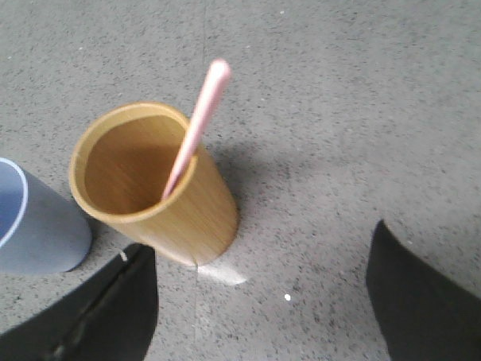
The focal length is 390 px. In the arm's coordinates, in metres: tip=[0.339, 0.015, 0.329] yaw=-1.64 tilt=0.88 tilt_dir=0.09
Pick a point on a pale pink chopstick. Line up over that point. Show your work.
Pale pink chopstick: at (219, 71)
Going straight down, the gripper lands at: (317, 335)
Error right in the picture ≈ -0.016 m
Error up in the picture ≈ 0.083 m
Picture right, in the arm's axes = (cos(yaw), sin(yaw)) = (cos(-1.64), sin(-1.64)) = (-0.069, -0.998)
Picture up, in the arm's axes = (-sin(yaw), cos(yaw)) = (0.998, -0.069)
Move = error right · picture right + error up · picture up = -0.016 · (-0.069, -0.998) + 0.083 · (0.998, -0.069) = (0.084, 0.010) m
New position = tip + move = (0.339, 0.015) + (0.084, 0.010) = (0.423, 0.025) m
Length of the move = √(0.084² + 0.010²) = 0.085 m
Already lined up (within 0.02 m)? 0.085 ≥ 0.02, so no
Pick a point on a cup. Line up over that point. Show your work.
Cup: at (124, 154)
Going straight down, the gripper lands at: (317, 335)
Error right in the picture ≈ -0.119 m
Error up in the picture ≈ 0.115 m
Picture right, in the arm's axes = (cos(yaw), sin(yaw)) = (cos(-1.64), sin(-1.64)) = (-0.069, -0.998)
Picture up, in the arm's axes = (-sin(yaw), cos(yaw)) = (0.998, -0.069)
Move = error right · picture right + error up · picture up = -0.119 · (-0.069, -0.998) + 0.115 · (0.998, -0.069) = (0.123, 0.111) m
New position = tip + move = (0.339, 0.015) + (0.123, 0.111) = (0.462, 0.126) m
Length of the move = √(0.123² + 0.111²) = 0.166 m
Already lined up (within 0.02 m)? 0.166 ≥ 0.02, so no
